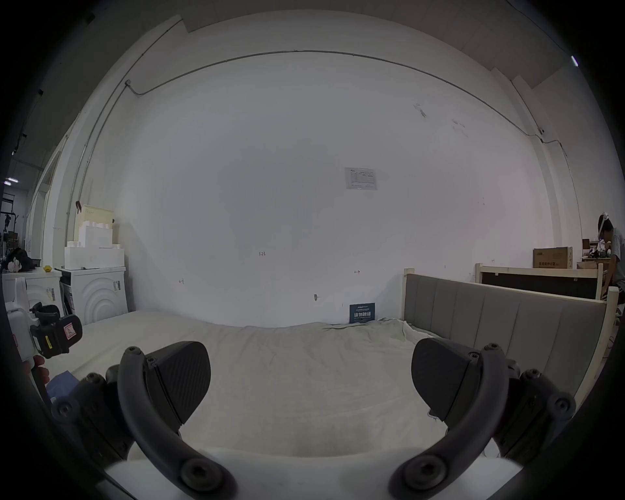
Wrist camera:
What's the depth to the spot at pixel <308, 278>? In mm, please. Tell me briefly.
Looks like 1165 millimeters.
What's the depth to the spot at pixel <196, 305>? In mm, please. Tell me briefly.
Looks like 1122 millimeters.
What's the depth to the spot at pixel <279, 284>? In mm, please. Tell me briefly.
Looks like 1155 millimeters.
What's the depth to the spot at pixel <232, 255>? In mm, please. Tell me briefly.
Looks like 1150 millimeters.
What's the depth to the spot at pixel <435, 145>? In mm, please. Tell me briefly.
Looks like 1221 millimeters.
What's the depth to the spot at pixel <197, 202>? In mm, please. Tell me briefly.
Looks like 1149 millimeters.
